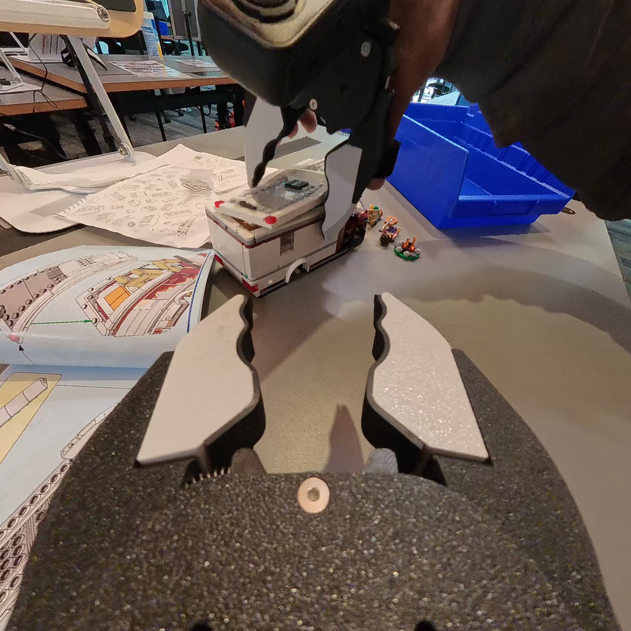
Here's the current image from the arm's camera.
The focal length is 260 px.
Which is the closer of the two, the grey table near (478, 307) or the blue bin near (478, 177)?

grey table

Does the white brick-built camper van near (266, 252) appear closer to the camera than the surface at (225, 490) in this picture?

nope

Looking at this photo, what's the depth of the open instruction booklet near (102, 307)? (in m) Digits only.

0.171

Range to the surface at (171, 263)? (in m) Digits only.

0.229

